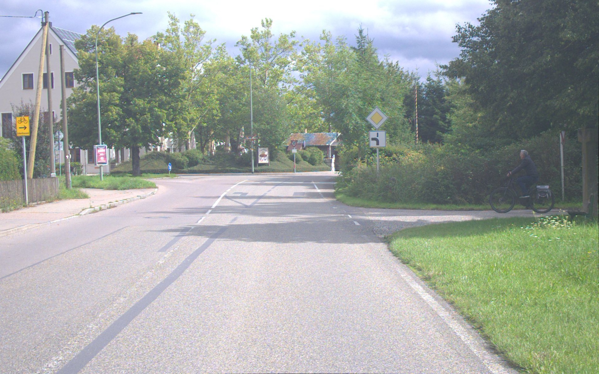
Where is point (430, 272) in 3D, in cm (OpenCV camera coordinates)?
(183, 122, 1465)

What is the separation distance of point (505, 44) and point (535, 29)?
0.74 metres

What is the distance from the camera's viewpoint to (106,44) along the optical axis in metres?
66.3

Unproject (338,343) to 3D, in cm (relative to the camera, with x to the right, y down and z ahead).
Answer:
(34, 135, 908)

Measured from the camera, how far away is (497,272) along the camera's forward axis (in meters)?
13.6

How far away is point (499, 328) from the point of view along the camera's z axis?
30.9ft

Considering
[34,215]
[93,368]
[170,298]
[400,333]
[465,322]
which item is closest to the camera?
[93,368]

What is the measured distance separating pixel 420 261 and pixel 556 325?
20.5 ft

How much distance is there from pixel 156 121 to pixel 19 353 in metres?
69.9

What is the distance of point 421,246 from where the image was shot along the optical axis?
1804cm

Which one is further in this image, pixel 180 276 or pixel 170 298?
pixel 180 276

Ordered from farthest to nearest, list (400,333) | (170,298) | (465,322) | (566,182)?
(566,182), (170,298), (465,322), (400,333)

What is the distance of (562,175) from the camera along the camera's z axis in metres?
33.4

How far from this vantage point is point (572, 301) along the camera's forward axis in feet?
35.6

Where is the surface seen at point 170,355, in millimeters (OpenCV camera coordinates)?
(-1015, 1368, 8555)

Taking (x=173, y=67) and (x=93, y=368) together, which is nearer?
(x=93, y=368)

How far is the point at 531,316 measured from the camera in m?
10.2

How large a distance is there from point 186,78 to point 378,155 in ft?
117

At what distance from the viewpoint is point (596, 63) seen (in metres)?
20.9

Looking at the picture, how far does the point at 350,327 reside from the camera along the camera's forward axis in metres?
10.0

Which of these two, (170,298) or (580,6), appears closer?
(170,298)

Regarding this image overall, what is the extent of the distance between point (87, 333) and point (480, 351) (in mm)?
3523

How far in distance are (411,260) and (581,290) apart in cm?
457
